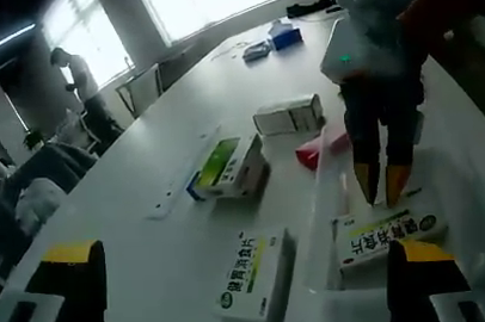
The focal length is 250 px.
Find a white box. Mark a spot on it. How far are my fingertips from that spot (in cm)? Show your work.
Where the fingertips would meet: pixel (246, 227), depth: about 12.4 cm
White box: pixel (296, 116), depth: about 46.2 cm
Ahead = object depth - fingertip depth = 46.2 - 12.4 = 33.8 cm
Right of the fingertips: about 8.6 cm
Down from the fingertips: about -7.5 cm
Distance = sqrt(ahead^2 + right^2 + down^2) = sqrt(33.8^2 + 8.6^2 + (-7.5)^2) = 35.7 cm
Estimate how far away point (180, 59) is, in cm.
254.9
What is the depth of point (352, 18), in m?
0.180
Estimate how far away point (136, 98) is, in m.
1.303
